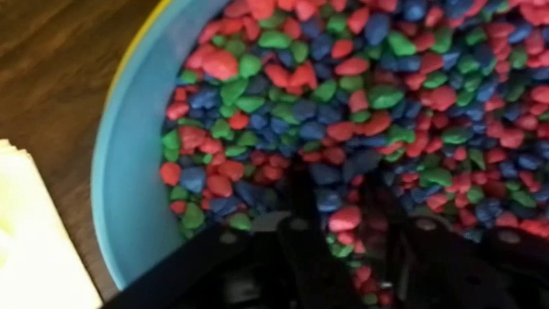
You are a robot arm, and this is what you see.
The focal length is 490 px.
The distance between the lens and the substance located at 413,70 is 15 centimetres.
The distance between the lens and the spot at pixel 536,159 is 17 centimetres.
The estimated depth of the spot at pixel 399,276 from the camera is 13 centimetres.
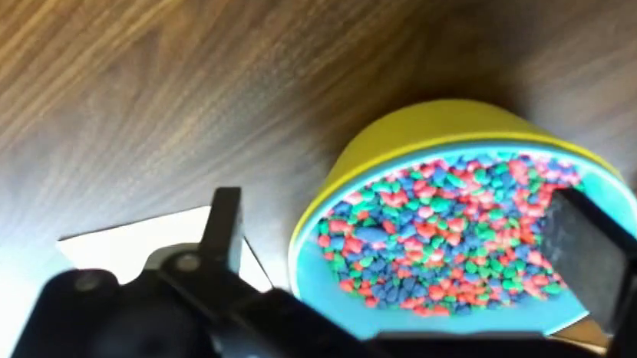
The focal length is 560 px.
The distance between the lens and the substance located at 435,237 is 32 centimetres.
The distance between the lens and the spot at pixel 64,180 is 34 centimetres.
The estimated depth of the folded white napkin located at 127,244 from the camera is 39 centimetres.
